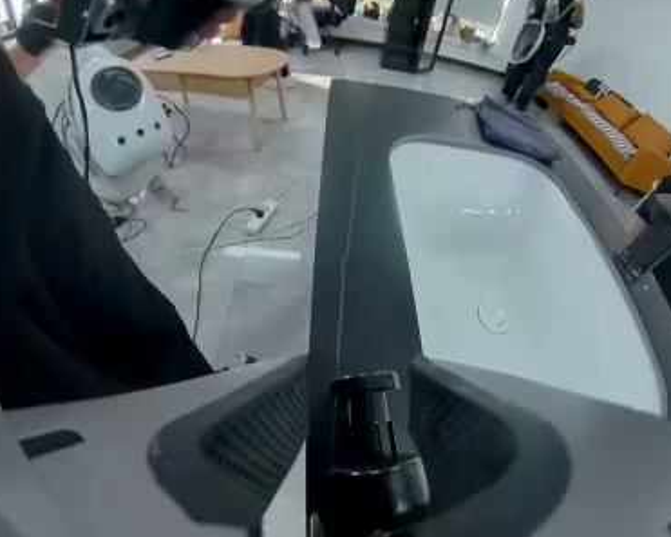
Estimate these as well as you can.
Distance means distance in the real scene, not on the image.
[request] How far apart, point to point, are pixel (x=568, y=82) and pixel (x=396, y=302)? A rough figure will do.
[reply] 391 centimeters
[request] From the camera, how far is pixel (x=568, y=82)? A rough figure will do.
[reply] 206 centimeters
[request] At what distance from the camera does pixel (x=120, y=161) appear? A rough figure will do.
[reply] 73 centimeters
